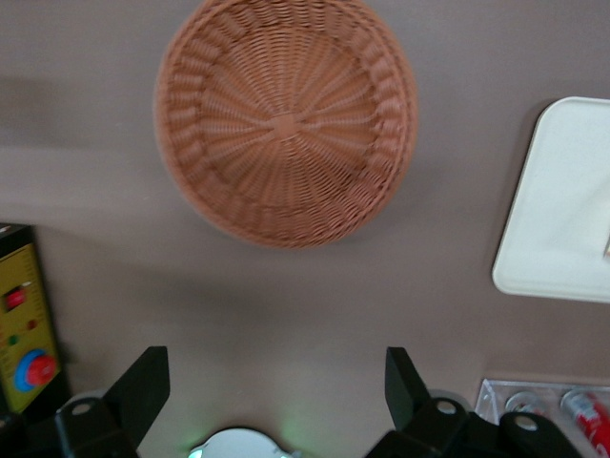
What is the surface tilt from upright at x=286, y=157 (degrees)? approx. 89°
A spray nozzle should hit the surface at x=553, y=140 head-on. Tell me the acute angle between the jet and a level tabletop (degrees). approx. 89°
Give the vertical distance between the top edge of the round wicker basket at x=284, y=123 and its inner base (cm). approx. 5 cm
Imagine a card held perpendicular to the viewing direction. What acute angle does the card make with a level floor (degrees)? approx. 21°
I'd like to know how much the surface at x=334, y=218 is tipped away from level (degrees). approx. 57°
